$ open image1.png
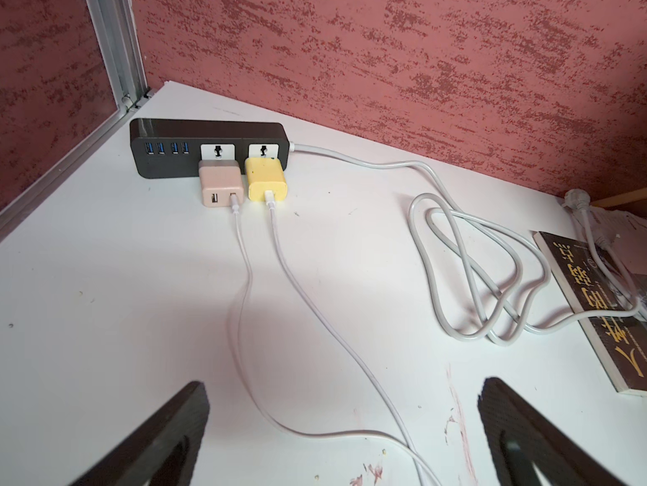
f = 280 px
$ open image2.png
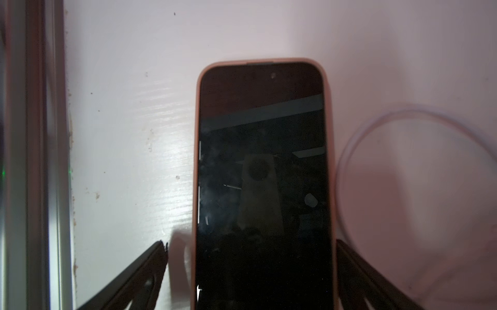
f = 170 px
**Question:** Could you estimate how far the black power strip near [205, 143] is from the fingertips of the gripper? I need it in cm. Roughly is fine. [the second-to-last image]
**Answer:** 28

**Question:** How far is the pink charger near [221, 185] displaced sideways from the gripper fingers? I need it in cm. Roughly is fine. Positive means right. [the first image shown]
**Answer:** -12

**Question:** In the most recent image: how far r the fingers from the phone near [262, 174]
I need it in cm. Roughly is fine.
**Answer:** 4

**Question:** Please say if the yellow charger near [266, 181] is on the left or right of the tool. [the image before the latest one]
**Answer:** left

